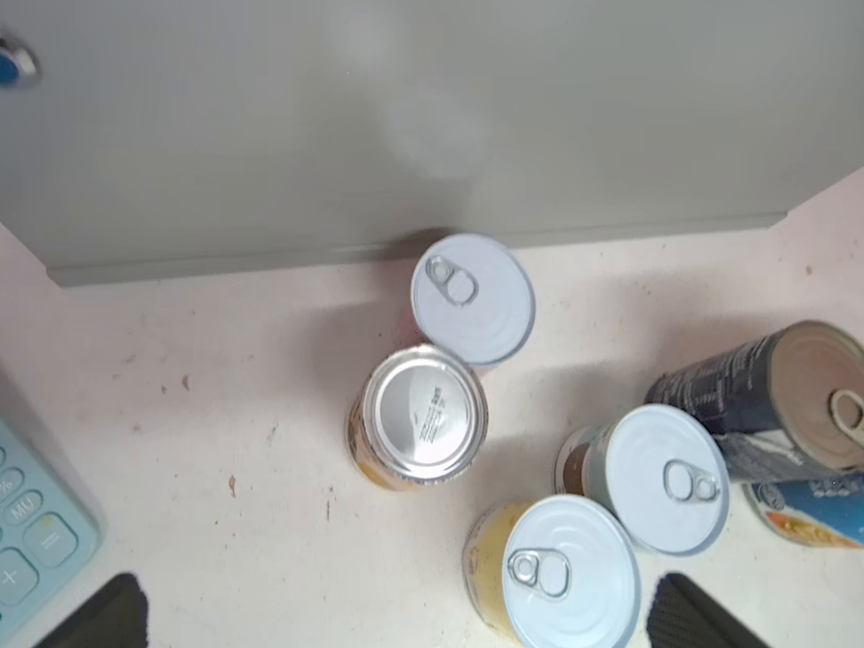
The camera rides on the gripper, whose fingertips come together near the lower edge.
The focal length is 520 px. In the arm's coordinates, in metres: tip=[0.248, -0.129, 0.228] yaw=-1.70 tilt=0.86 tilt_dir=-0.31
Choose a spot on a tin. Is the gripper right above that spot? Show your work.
Tin: at (416, 423)
Where the gripper would land: (313, 558)
Gap right in the image ≈ 0.043 m
Gap up in the image ≈ 0.058 m
Image right, in the arm's axes = (cos(yaw), sin(yaw)) = (cos(-1.70), sin(-1.70)) = (-0.129, -0.992)
Image up, in the arm's axes = (-sin(yaw), cos(yaw)) = (0.992, -0.129)
Move = gap right × image right + gap up × image up = 0.043 × (-0.129, -0.992) + 0.058 × (0.992, -0.129) = (0.052, -0.050) m
New position = tip + move = (0.248, -0.129) + (0.052, -0.050) = (0.300, -0.179) m
Length of the move = √(0.052² + (-0.050)²) = 0.072 m
Lined up (within 0.02 m)? 0.072 ≥ 0.02, so no
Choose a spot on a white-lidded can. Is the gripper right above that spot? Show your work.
White-lidded can: at (645, 465)
Where the gripper would land: (313, 558)
Gap right in the image ≈ 0.174 m
Gap up in the image ≈ 0.043 m
Image right, in the arm's axes = (cos(yaw), sin(yaw)) = (cos(-1.70), sin(-1.70)) = (-0.129, -0.992)
Image up, in the arm's axes = (-sin(yaw), cos(yaw)) = (0.992, -0.129)
Move = gap right × image right + gap up × image up = 0.174 × (-0.129, -0.992) + 0.043 × (0.992, -0.129) = (0.020, -0.178) m
New position = tip + move = (0.248, -0.129) + (0.020, -0.178) = (0.268, -0.307) m
Length of the move = √(0.020² + (-0.178)²) = 0.179 m
Lined up (within 0.02 m)? 0.179 ≥ 0.02, so no
